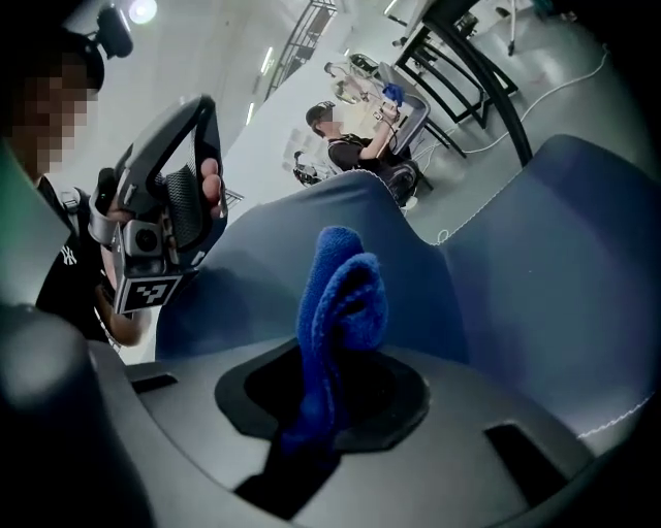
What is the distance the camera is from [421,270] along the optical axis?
0.25 metres

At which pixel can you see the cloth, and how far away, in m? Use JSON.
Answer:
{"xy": [341, 299], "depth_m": 0.082}

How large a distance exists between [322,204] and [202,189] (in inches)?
7.75

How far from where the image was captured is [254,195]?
13.081 feet

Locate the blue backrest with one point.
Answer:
[495, 268]

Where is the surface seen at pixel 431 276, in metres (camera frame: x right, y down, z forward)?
(0.185, 0.031, 0.250)

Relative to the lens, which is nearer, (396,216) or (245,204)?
(396,216)

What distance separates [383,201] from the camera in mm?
287

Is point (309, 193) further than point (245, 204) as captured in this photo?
No

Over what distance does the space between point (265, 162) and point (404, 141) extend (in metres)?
3.48

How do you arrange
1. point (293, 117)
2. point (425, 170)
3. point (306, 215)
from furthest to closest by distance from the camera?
1. point (293, 117)
2. point (425, 170)
3. point (306, 215)

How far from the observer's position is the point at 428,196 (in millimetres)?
1085

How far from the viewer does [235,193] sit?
407.7 cm

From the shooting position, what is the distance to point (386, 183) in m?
1.07

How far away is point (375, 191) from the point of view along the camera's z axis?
0.934 ft

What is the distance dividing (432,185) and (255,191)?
419.4 cm

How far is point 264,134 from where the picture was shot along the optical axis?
2.76 meters

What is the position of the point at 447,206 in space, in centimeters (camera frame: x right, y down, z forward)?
(79.2, -35.3, 85.6)

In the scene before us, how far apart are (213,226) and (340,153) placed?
128.8 cm
